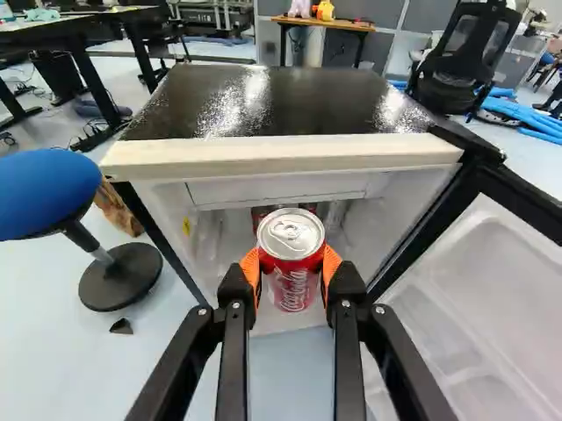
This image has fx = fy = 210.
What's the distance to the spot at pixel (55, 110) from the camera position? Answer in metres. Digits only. 2.062
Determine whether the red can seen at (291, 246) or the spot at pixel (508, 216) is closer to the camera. red can seen at (291, 246)
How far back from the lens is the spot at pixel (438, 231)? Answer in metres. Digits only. 0.344
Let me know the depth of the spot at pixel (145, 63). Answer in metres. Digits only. 1.768
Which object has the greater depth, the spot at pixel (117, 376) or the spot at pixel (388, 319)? spot at pixel (117, 376)
